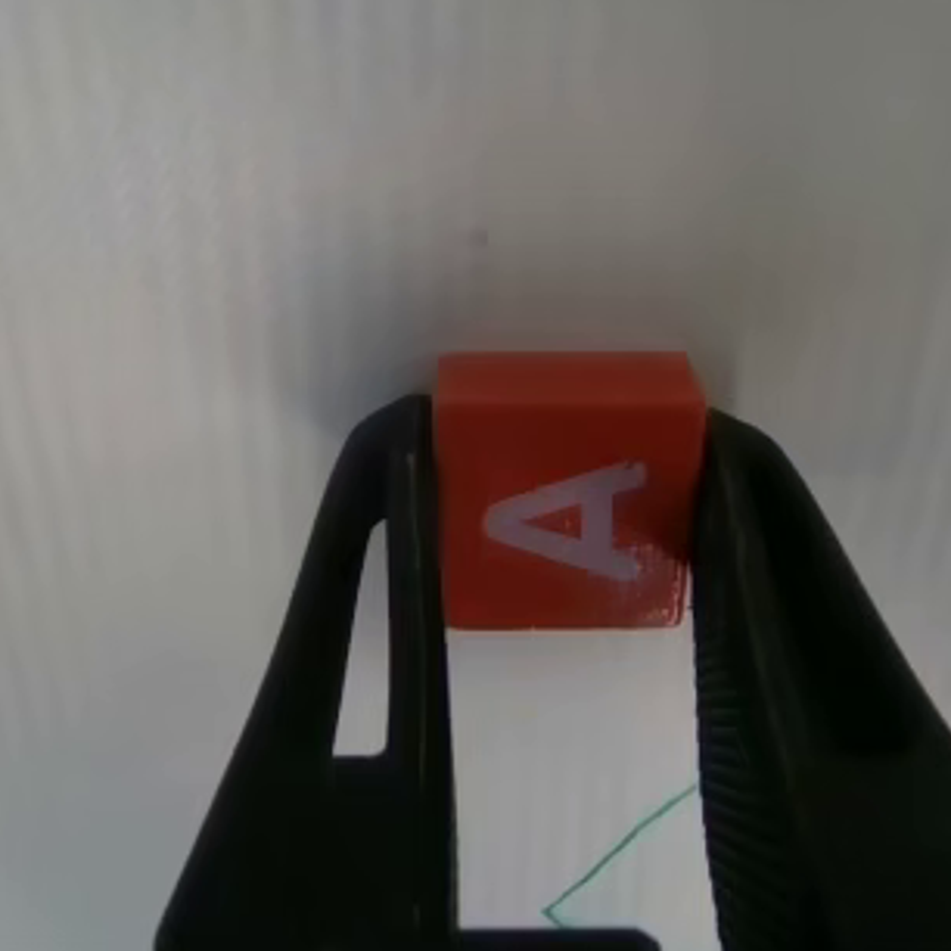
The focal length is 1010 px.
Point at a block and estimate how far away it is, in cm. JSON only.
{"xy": [564, 505], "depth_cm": 10.9}
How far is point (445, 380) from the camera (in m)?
0.109
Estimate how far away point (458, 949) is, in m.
0.062
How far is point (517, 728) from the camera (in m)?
0.145
